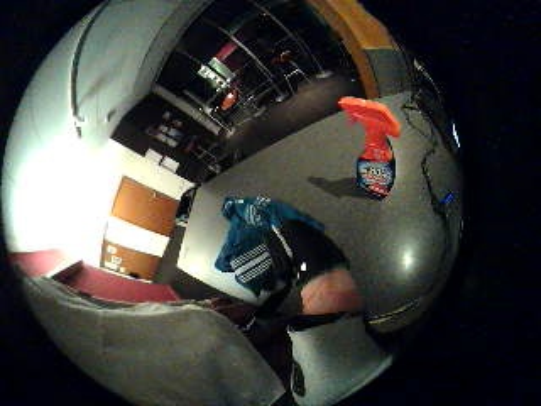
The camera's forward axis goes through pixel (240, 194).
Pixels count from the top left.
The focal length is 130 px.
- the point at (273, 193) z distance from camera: 20 in
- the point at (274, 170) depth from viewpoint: 21 in
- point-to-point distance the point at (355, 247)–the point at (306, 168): 12 in
